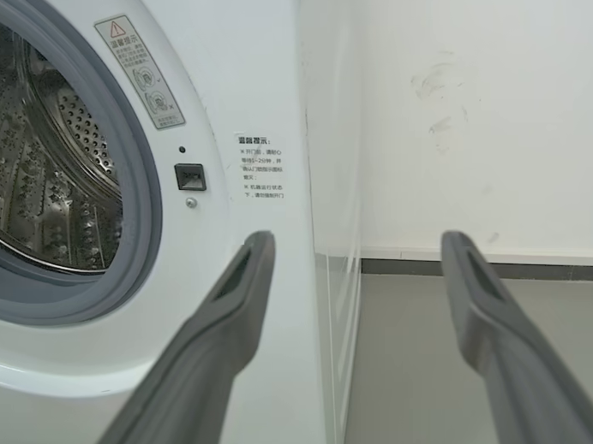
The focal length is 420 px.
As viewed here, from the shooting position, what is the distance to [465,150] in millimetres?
877

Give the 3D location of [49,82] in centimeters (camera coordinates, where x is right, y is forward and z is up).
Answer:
(-42.5, 78.3, 24.3)

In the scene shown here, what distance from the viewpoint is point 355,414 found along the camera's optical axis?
69.8cm

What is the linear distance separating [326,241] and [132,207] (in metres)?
0.168

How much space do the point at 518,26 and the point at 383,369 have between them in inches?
27.46

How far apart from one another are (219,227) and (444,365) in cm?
58.4

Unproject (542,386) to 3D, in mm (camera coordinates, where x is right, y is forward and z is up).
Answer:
(42, 67, -28)

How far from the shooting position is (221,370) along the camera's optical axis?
0.081 meters

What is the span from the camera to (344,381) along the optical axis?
61.4 centimetres

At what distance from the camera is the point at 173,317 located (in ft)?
1.414

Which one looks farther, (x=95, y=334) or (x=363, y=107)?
(x=363, y=107)

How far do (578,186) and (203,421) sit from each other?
0.999 m

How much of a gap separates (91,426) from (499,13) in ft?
2.985

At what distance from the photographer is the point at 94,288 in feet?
1.424

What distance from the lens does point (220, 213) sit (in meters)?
0.360

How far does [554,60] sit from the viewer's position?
0.759 metres

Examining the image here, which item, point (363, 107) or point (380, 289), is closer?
point (363, 107)

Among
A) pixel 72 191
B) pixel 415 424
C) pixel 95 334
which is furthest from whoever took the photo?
pixel 72 191

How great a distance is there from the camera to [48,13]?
0.319 m

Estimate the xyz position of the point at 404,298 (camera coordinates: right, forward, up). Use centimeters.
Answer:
(25.1, 96.1, -17.6)

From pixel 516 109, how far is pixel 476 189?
188 millimetres

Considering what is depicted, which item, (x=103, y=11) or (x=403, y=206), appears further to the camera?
(x=403, y=206)

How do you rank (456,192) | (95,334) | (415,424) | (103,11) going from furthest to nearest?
(456,192) > (415,424) > (95,334) > (103,11)
